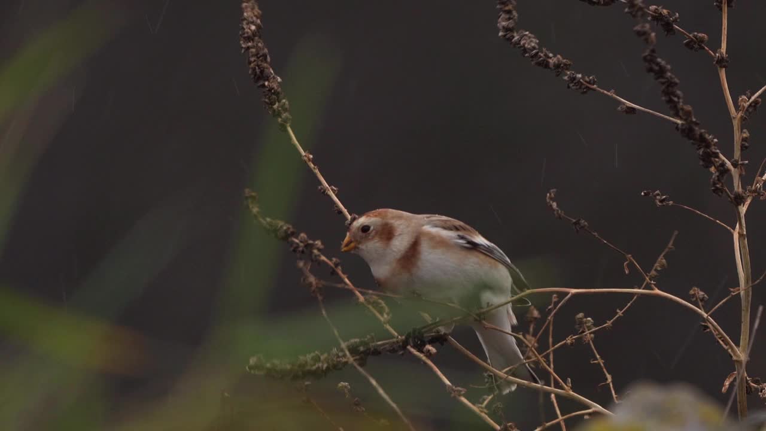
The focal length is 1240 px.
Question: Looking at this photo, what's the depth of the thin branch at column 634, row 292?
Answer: 0.756 metres

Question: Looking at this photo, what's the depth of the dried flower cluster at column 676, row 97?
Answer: 0.700 metres

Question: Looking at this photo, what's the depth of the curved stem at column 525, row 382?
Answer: 0.798 metres

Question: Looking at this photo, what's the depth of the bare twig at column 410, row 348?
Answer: 0.783 metres

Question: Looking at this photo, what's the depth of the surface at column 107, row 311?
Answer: 0.565 metres

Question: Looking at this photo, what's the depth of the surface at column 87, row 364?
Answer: 0.547 metres

